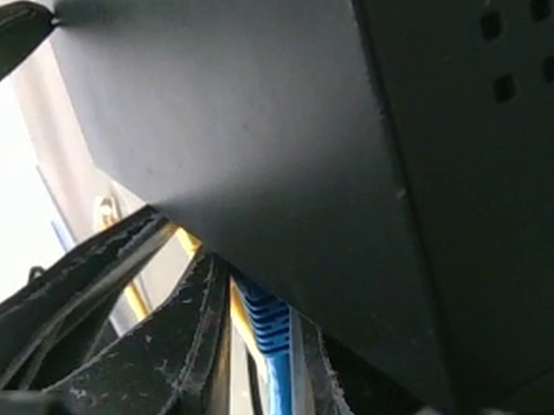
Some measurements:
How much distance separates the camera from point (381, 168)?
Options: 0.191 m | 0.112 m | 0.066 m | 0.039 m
0.066 m

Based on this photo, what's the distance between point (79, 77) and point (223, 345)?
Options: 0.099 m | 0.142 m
0.099 m

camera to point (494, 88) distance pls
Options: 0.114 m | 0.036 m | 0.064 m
0.064 m

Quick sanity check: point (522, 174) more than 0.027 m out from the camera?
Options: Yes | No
Yes

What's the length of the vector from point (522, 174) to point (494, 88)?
0.008 m

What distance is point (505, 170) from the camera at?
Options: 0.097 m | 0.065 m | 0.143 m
0.065 m

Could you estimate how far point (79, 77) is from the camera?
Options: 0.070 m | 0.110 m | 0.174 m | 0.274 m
0.174 m

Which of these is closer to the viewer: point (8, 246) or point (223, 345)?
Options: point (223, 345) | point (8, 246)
point (223, 345)

